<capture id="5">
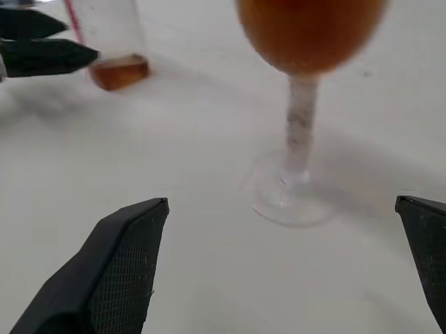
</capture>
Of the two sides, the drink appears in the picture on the left.
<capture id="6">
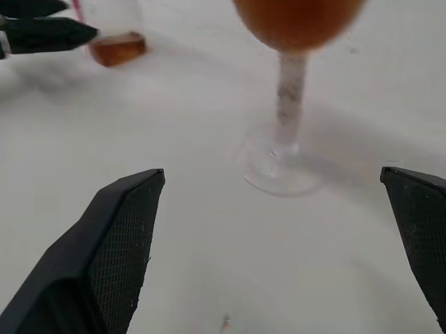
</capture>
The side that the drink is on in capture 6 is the left.
